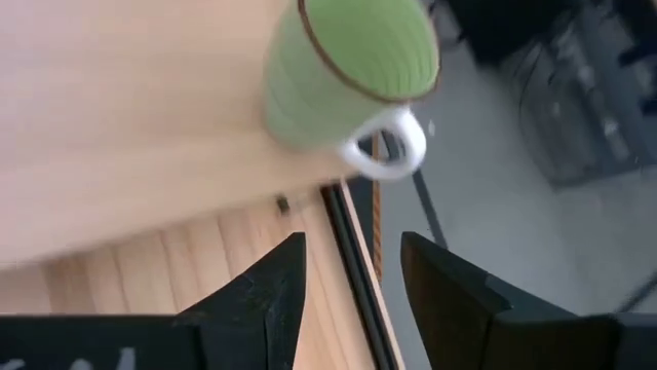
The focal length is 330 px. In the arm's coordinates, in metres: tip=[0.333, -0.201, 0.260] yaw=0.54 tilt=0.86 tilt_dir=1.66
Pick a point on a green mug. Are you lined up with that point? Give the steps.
Green mug: at (347, 42)
Going straight down, the gripper lands at: (255, 280)
Gap right in the image ≈ 0.018 m
Gap up in the image ≈ 0.127 m
Image right, in the arm's axes = (cos(yaw), sin(yaw)) = (cos(0.54), sin(0.54)) = (0.858, 0.514)
Image up, in the arm's axes = (-sin(yaw), cos(yaw)) = (-0.514, 0.858)
Move = gap right × image right + gap up × image up = 0.018 × (0.858, 0.514) + 0.127 × (-0.514, 0.858) = (-0.050, 0.118) m
Target = tip + move = (0.333, -0.201) + (-0.050, 0.118) = (0.283, -0.083) m
Distance to move = √((-0.050)² + 0.118²) = 0.128 m
Lined up (within 0.02 m)? 0.128 ≥ 0.02, so no
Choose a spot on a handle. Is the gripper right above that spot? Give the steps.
Handle: at (400, 122)
Going straight down, the gripper lands at: (255, 280)
Gap right in the image ≈ 0.042 m
Gap up in the image ≈ 0.072 m
Image right, in the arm's axes = (cos(yaw), sin(yaw)) = (cos(0.54), sin(0.54)) = (0.858, 0.514)
Image up, in the arm's axes = (-sin(yaw), cos(yaw)) = (-0.514, 0.858)
Move = gap right × image right + gap up × image up = 0.042 × (0.858, 0.514) + 0.072 × (-0.514, 0.858) = (-0.001, 0.083) m
Target = tip + move = (0.333, -0.201) + (-0.001, 0.083) = (0.332, -0.118) m
Distance to move = √((-0.001)² + 0.083²) = 0.083 m
Lined up (within 0.02 m)? 0.083 ≥ 0.02, so no
